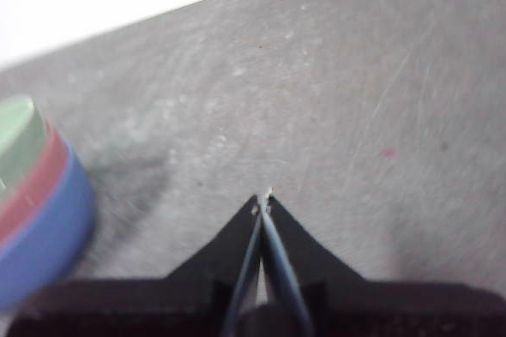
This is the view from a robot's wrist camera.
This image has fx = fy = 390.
The gripper's remaining advance to be level with the blue bowl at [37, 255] is 0.095 meters.
In the gripper's camera frame, the direction toward the blue bowl is down.
